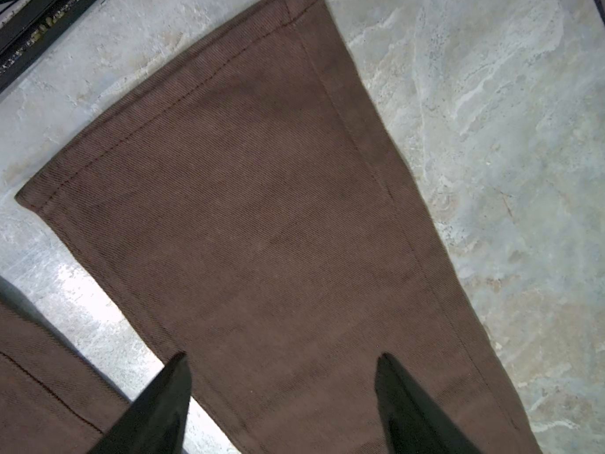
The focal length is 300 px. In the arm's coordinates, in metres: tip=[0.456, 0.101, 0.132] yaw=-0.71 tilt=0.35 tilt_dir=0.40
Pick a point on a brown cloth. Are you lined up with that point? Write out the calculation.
Brown cloth: at (234, 203)
Going straight down, the gripper lands at: (251, 246)
Error right in the image ≈ -0.012 m
Error up in the image ≈ 0.029 m
Image right, in the arm's axes = (cos(yaw), sin(yaw)) = (cos(-0.71), sin(-0.71)) = (0.758, -0.652)
Image up, in the arm's axes = (-sin(yaw), cos(yaw)) = (0.652, 0.758)
Move = error right × image right + error up × image up = -0.012 × (0.758, -0.652) + 0.029 × (0.652, 0.758) = (0.010, 0.030) m
Target = tip + move = (0.456, 0.101) + (0.010, 0.030) = (0.466, 0.131) m
Distance to move = √(0.010² + 0.030²) = 0.032 m
Lined up (within 0.02 m)? 0.032 ≥ 0.02, so no
